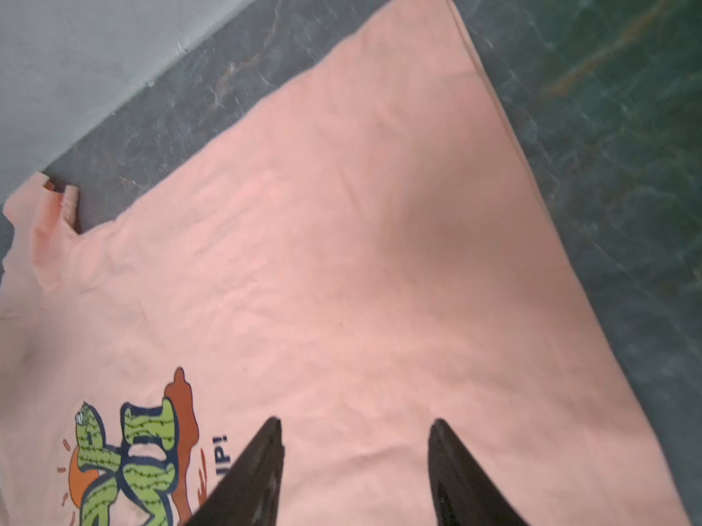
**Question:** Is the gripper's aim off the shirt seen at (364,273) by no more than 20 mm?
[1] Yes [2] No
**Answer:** 1

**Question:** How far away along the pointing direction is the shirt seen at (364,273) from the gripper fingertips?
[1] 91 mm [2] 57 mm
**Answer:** 1

